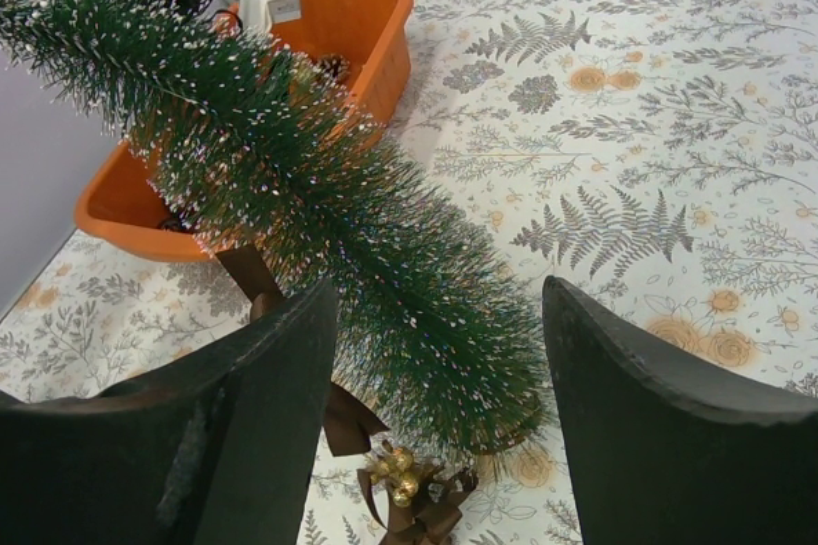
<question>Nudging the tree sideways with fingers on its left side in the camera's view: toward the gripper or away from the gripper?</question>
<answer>toward the gripper</answer>
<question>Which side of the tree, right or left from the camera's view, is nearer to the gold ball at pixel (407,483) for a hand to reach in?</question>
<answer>right</answer>
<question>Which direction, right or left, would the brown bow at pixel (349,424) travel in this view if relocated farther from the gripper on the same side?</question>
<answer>left</answer>
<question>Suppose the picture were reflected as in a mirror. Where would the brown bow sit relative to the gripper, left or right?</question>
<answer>right</answer>
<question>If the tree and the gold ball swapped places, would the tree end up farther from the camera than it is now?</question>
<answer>yes</answer>
